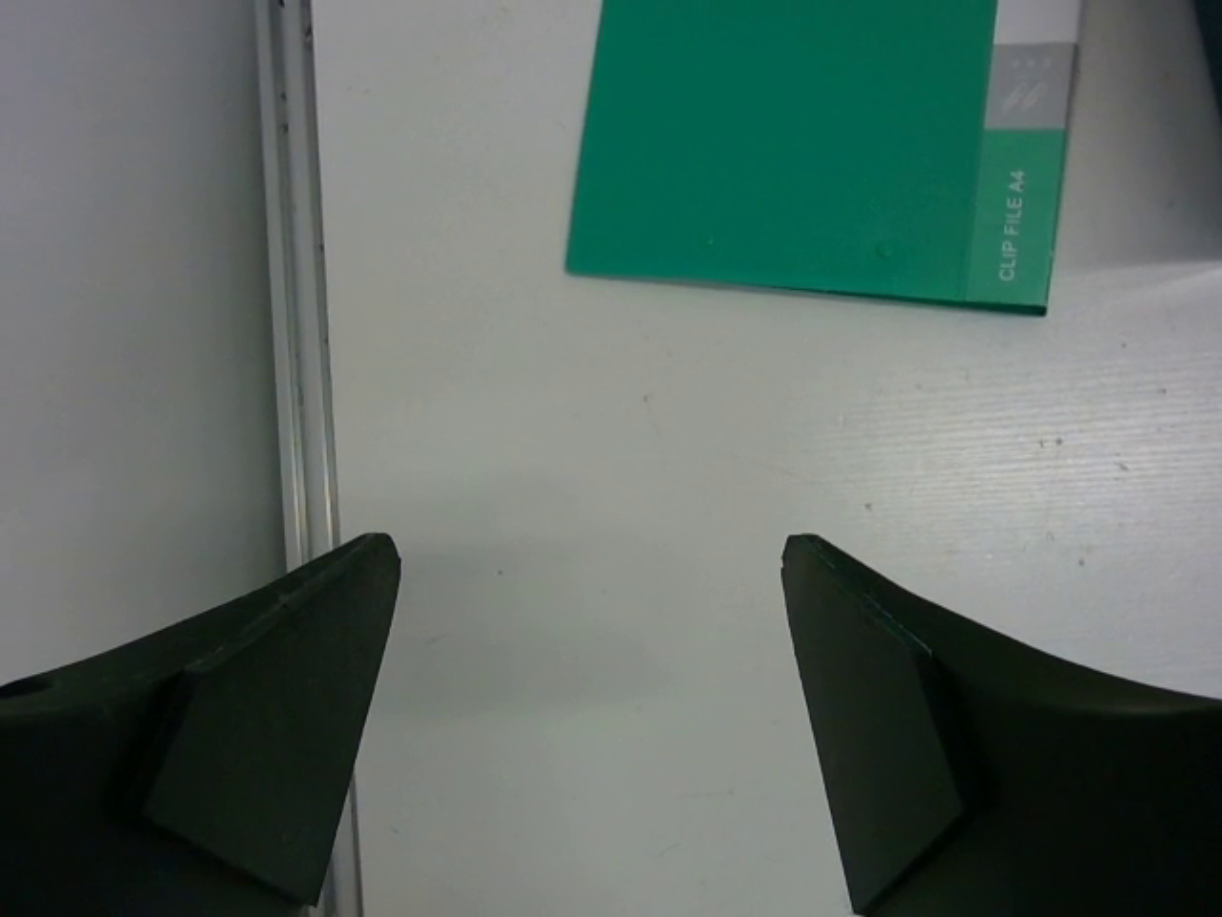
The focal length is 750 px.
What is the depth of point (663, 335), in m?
0.388
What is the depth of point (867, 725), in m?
0.101
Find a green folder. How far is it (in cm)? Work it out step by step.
Position in the image: (863, 148)
Endpoints: (587, 117), (1062, 157)
Size in the image = sqrt((1062 - 587)^2 + (157 - 117)^2) = 477 px
Real size: about 23.4 cm
Depth = focal length * real size / size in the image = 750 * 23.4 / 477 = 36.8 cm
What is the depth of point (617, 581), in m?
0.387
